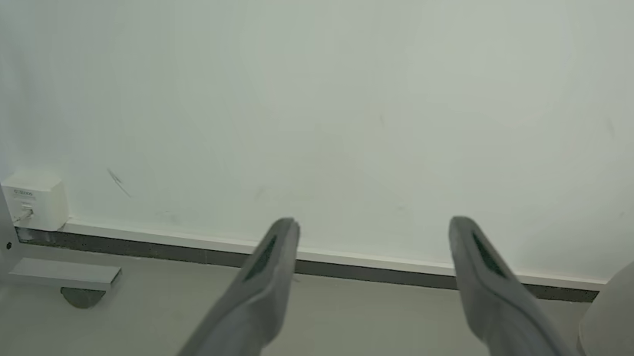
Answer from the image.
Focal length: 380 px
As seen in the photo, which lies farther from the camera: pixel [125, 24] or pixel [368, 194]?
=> pixel [368, 194]
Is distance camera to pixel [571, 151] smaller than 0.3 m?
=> No.
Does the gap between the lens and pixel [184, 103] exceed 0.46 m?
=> Yes.
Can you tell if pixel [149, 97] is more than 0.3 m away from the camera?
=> Yes.
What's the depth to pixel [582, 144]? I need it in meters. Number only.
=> 0.649
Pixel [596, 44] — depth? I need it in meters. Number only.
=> 0.571
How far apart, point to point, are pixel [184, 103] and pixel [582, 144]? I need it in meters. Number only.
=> 0.724
